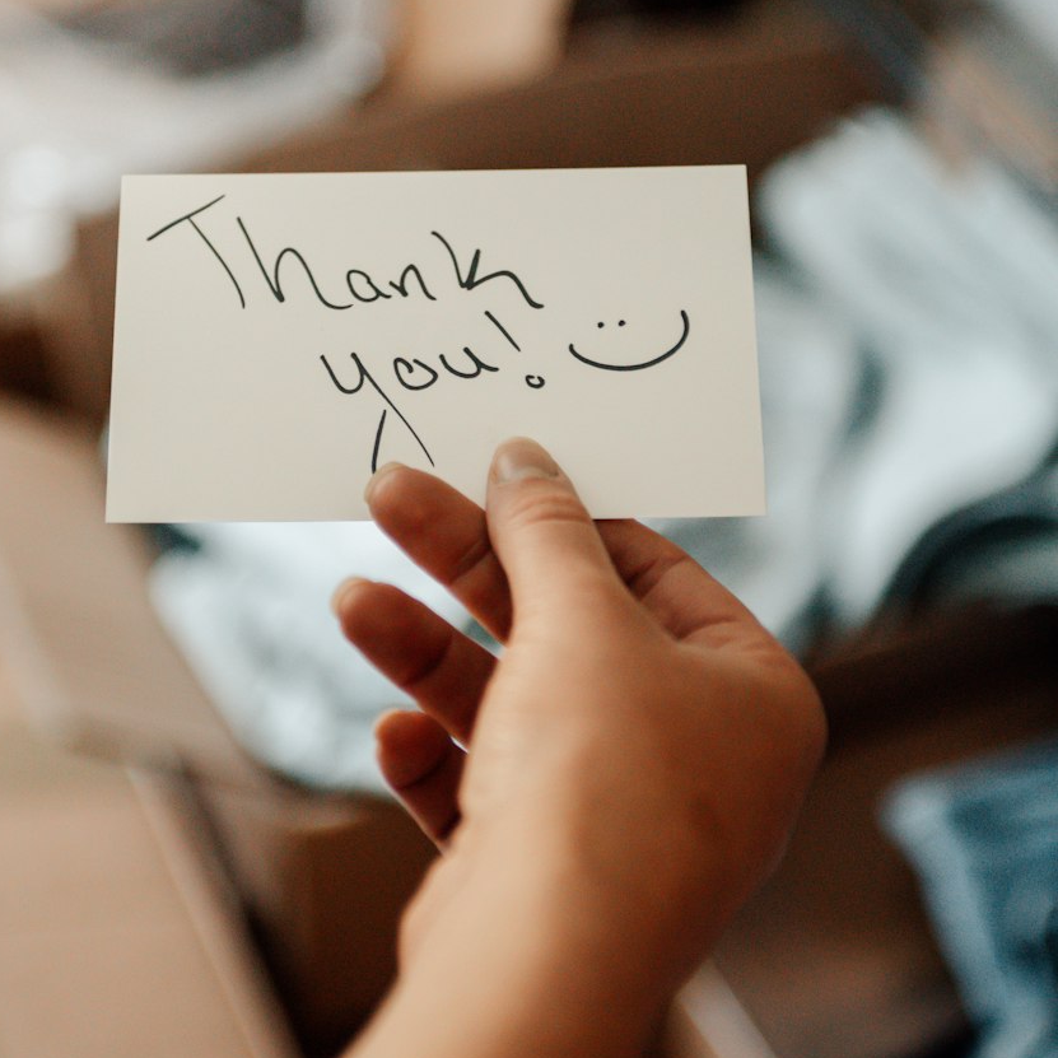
How long is the handwritten note in actual size?

about 3.7in

